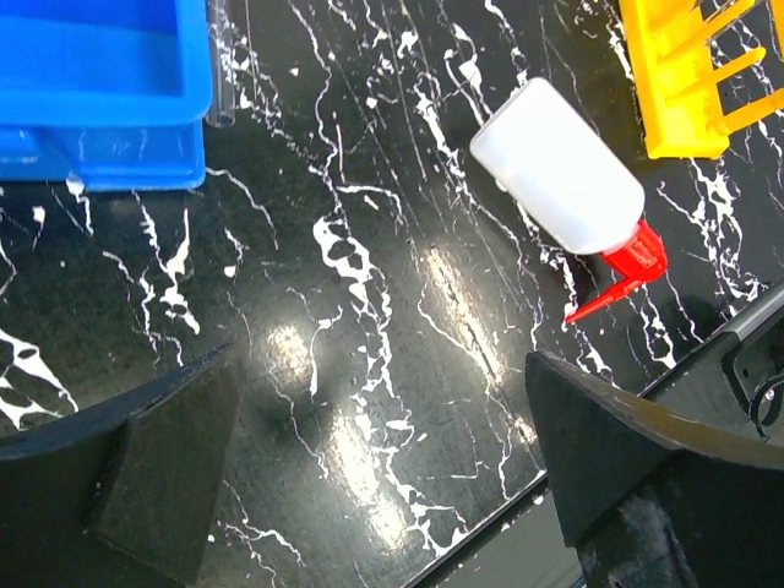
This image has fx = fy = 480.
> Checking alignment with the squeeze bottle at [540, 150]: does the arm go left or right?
right
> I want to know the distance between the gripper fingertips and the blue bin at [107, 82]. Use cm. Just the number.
21.5
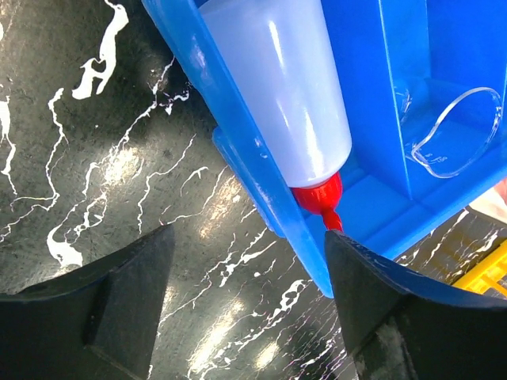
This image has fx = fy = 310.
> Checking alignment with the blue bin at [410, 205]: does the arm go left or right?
right
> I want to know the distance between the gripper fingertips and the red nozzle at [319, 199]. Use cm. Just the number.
6.8
